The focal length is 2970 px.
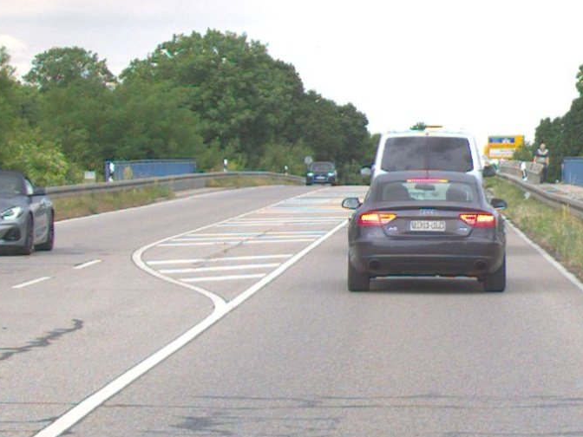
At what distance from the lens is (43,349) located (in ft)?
76.9

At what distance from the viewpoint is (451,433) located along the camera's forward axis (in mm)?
16425

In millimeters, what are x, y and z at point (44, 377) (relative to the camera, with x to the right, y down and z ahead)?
(-1678, 1074, 20342)

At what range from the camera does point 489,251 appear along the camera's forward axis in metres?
33.1

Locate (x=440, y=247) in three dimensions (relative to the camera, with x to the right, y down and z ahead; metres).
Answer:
(1.66, 0.33, 33.12)

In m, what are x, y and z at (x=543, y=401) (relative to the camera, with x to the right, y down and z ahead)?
(1.58, 1.14, 18.61)

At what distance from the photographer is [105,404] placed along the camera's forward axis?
18.0 metres

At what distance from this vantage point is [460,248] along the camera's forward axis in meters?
33.1

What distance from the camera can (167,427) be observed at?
1674 cm

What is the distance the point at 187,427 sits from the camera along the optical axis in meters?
16.7

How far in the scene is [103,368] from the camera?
21.4 m

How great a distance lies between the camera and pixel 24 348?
23.3 m
